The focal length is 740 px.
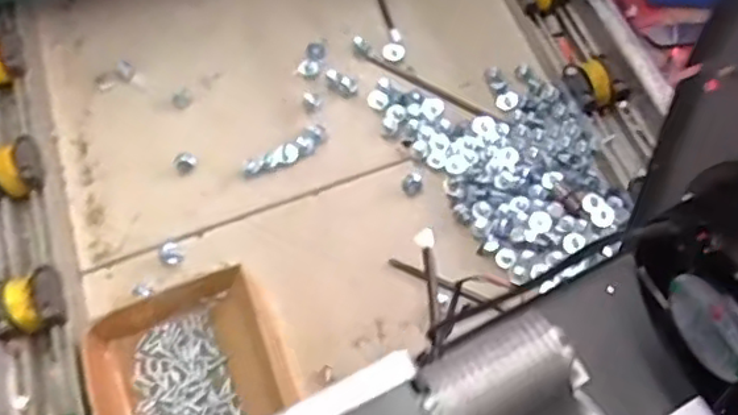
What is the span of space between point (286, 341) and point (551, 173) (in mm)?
300

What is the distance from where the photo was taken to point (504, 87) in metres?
0.807

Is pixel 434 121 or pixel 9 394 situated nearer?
pixel 9 394

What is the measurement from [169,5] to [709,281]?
0.767m

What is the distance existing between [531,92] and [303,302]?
1.070ft

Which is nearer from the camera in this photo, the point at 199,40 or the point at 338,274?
the point at 338,274

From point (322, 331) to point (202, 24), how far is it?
431 mm

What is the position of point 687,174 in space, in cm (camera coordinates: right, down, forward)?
(21.1, -2.3, 46.4)

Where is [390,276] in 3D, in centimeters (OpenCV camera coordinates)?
(2.5, 6.6, 73.0)

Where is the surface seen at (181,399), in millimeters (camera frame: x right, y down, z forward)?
(-154, 168, 695)

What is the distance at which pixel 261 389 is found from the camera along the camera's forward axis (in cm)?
68.3

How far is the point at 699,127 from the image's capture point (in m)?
0.437

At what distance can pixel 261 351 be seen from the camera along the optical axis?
700 millimetres

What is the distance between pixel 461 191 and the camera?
74.8cm

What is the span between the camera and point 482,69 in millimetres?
839

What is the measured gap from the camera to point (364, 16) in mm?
893

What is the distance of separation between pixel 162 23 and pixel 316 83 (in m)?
0.218

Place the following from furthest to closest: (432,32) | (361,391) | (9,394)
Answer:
(432,32), (9,394), (361,391)

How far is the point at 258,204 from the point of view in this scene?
0.804 metres

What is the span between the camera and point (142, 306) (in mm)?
717

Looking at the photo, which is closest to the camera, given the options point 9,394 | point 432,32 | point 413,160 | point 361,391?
point 361,391

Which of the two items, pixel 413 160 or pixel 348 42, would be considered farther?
pixel 348 42

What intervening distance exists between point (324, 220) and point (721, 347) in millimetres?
456
